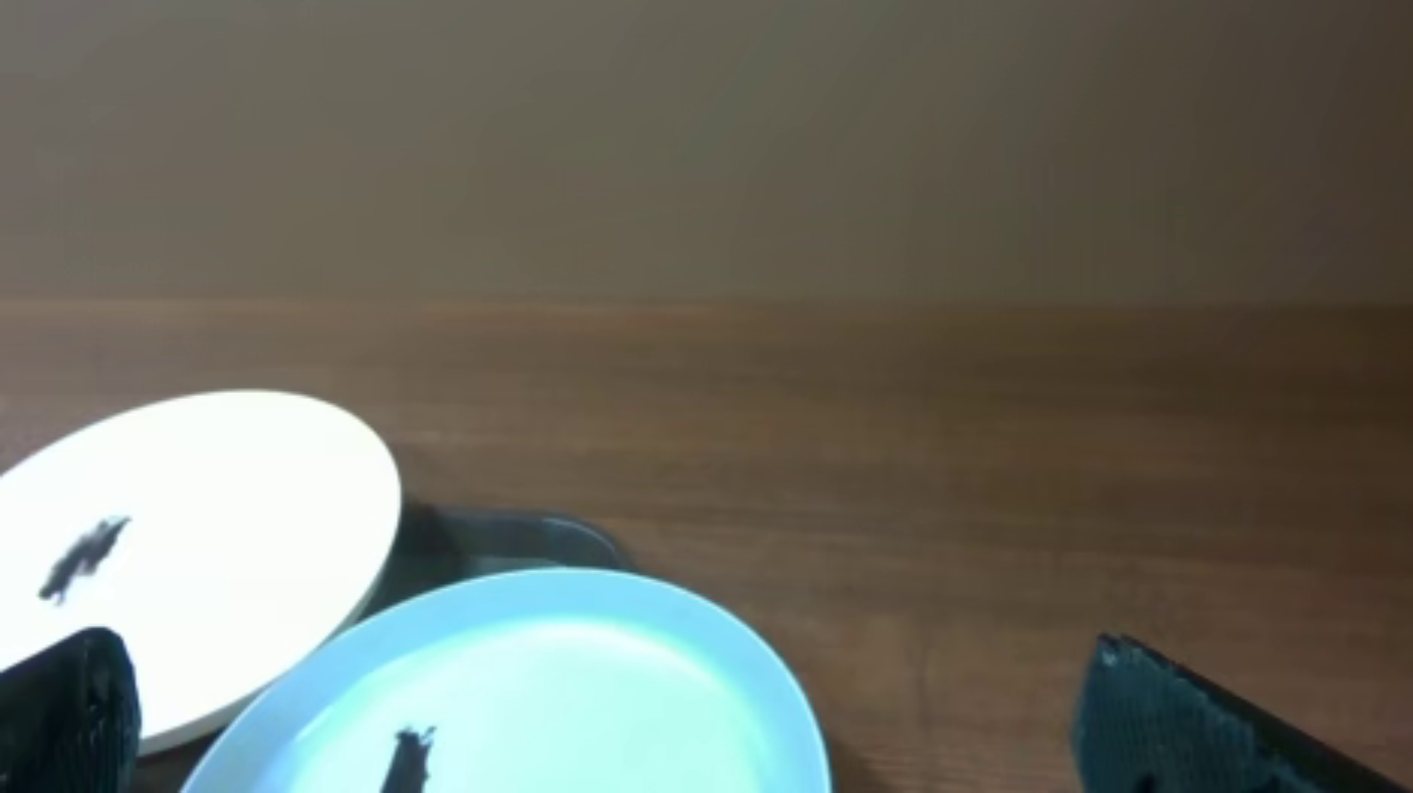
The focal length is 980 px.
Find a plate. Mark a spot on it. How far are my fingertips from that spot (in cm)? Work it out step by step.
Where the fingertips would meet: at (603, 678), depth ≈ 9.5 cm
Plate: at (549, 704), depth ≈ 31.4 cm
Forward = object depth - fingertip depth = 31.4 - 9.5 = 21.9 cm
Right of the fingertips ≈ -1.8 cm
Down from the fingertips ≈ 8.9 cm
Distance = sqrt(forward^2 + right^2 + down^2) = sqrt(21.9^2 + (-1.8)^2 + 8.9^2) = 23.7 cm
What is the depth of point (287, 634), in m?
0.350
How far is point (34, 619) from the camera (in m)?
0.364
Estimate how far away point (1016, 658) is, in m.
0.340
